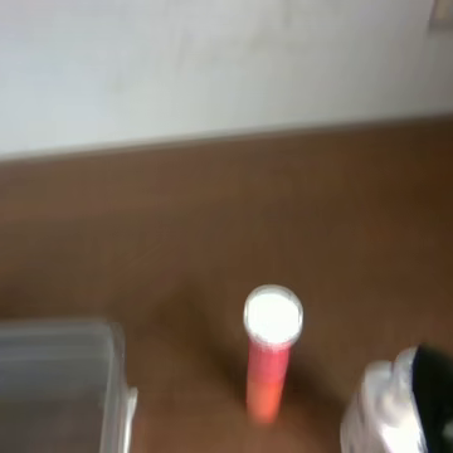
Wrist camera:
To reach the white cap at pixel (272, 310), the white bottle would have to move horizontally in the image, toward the left.
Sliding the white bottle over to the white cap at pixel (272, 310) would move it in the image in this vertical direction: up.
